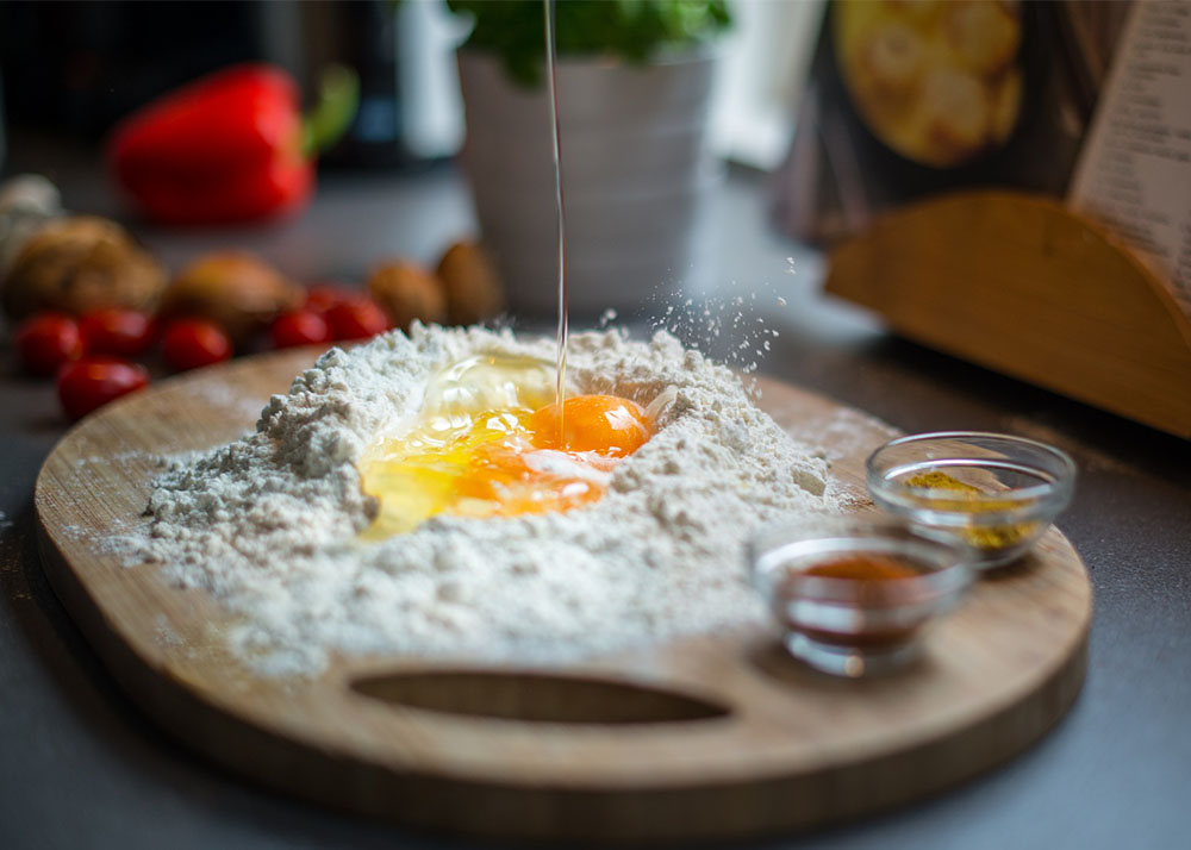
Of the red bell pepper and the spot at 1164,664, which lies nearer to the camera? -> spot at 1164,664
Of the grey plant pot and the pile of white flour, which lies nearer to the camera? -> pile of white flour
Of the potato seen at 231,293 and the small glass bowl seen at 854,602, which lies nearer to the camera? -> small glass bowl
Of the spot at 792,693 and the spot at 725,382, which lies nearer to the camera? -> spot at 792,693
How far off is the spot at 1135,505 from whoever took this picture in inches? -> 26.2
